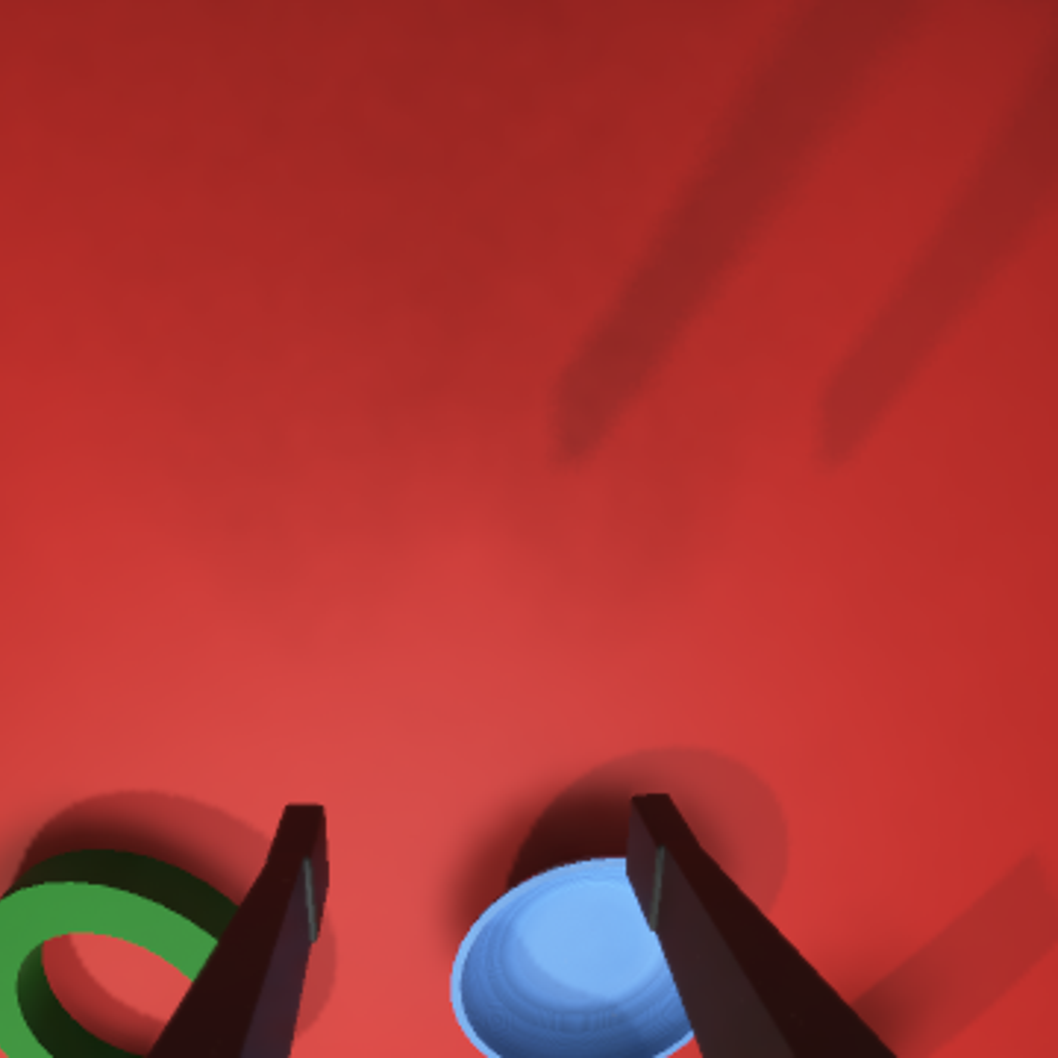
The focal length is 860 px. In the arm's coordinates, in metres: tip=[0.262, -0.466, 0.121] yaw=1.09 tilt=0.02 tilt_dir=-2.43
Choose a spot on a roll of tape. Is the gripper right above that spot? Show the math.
Roll of tape: pixel (77, 903)
Where the gripper would land: (469, 723)
Gap right in the image ≈ -0.124 m
Gap up in the image ≈ -0.057 m
Image right, in the arm's axes = (cos(yaw), sin(yaw)) = (cos(1.09), sin(1.09)) = (0.462, 0.887)
Image up, in the arm's axes = (-sin(yaw), cos(yaw)) = (-0.887, 0.462)
Move = gap right × image right + gap up × image up = -0.124 × (0.462, 0.887) + (-0.057) × (-0.887, 0.462) = (-0.007, -0.136) m
Target = tip + move = (0.262, -0.466) + (-0.007, -0.136) = (0.255, -0.602) m
Distance to move = √((-0.007)² + (-0.136)²) = 0.136 m
Lined up (within 0.02 m)? 0.136 ≥ 0.02, so no
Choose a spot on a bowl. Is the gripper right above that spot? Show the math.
Bowl: pixel (568, 971)
Where the gripper would land: (469, 723)
Gap right in the image ≈ 0.034 m
Gap up in the image ≈ -0.092 m
Image right, in the arm's axes = (cos(yaw), sin(yaw)) = (cos(1.09), sin(1.09)) = (0.462, 0.887)
Image up, in the arm's axes = (-sin(yaw), cos(yaw)) = (-0.887, 0.462)
Move = gap right × image right + gap up × image up = 0.034 × (0.462, 0.887) + (-0.092) × (-0.887, 0.462) = (0.097, -0.012) m
Target = tip + move = (0.262, -0.466) + (0.097, -0.012) = (0.359, -0.478) m
Distance to move = √(0.097² + (-0.012)²) = 0.098 m
Lined up (within 0.02 m)? 0.098 ≥ 0.02, so no
